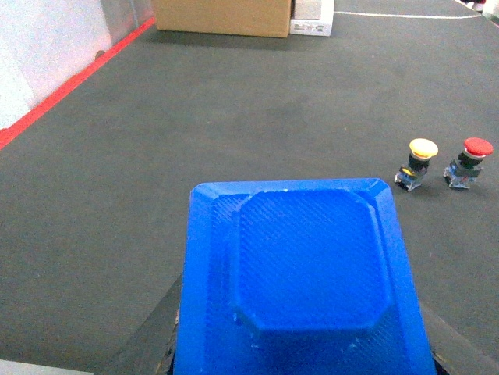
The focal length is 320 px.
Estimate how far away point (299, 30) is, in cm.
106.6
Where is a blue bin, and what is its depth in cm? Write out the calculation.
Location: (299, 287)
Opposite edges: (183, 276), (411, 276)
Size in the image = 411 − 183 = 228 px
Actual size ≈ 4.6 cm
Depth = focal length × actual size ÷ size in the image = 320 × 4.6 ÷ 228 = 6.5 cm
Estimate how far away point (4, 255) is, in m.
0.415
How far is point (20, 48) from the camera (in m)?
0.679
